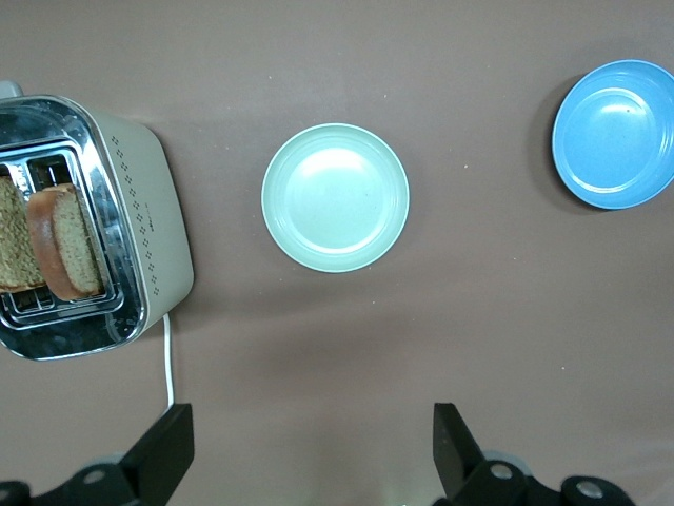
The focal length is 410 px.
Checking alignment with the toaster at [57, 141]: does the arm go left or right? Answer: Left.
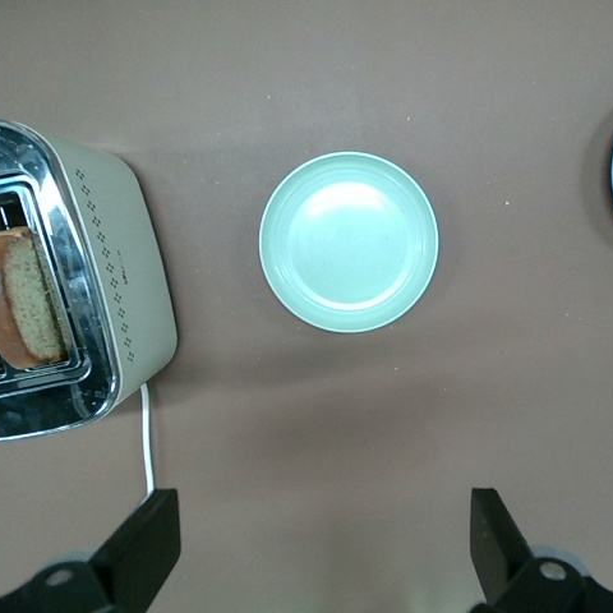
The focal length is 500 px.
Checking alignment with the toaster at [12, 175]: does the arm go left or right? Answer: Left.
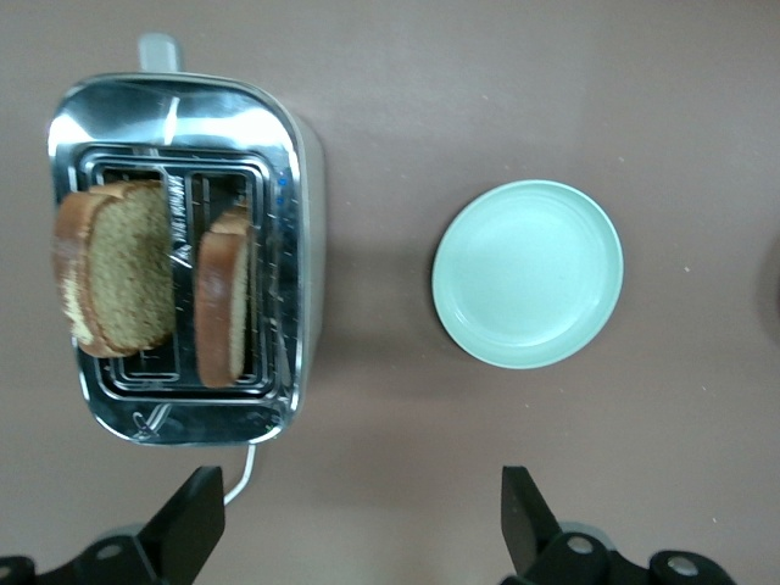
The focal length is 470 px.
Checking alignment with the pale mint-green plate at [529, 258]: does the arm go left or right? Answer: Right.
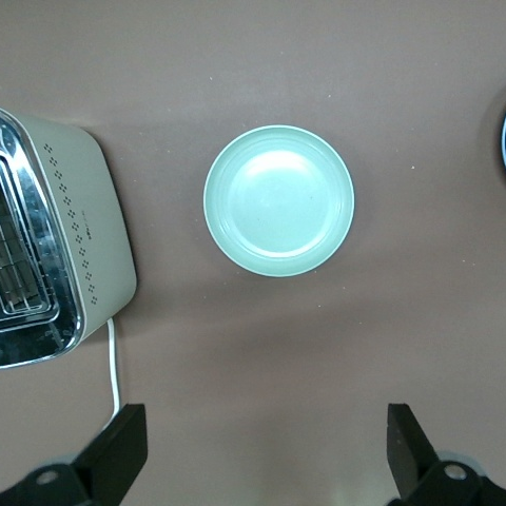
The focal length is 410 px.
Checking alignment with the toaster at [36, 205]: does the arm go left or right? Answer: Left.
